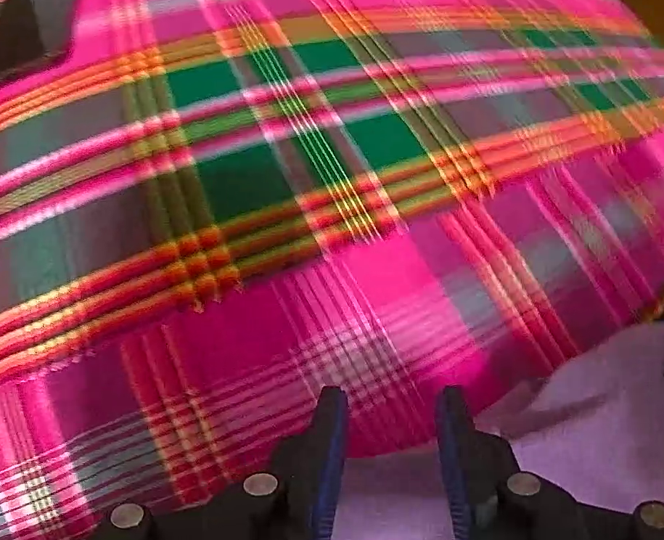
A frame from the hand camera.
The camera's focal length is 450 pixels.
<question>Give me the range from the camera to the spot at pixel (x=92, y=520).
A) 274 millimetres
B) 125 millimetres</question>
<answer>B</answer>
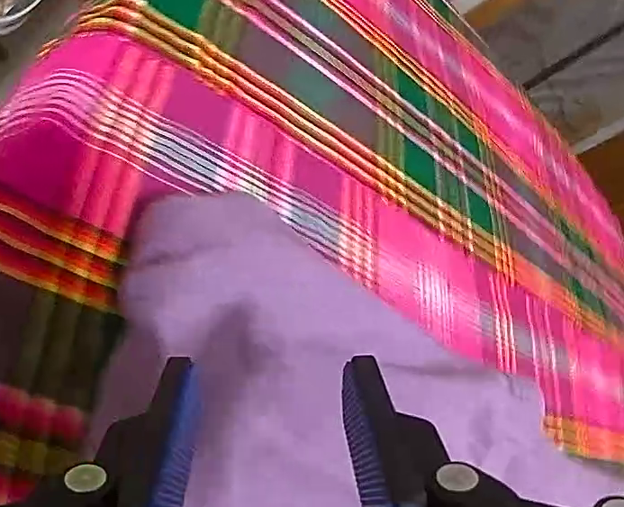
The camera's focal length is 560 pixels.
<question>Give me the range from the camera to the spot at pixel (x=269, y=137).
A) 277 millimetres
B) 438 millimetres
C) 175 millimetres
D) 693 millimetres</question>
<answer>A</answer>
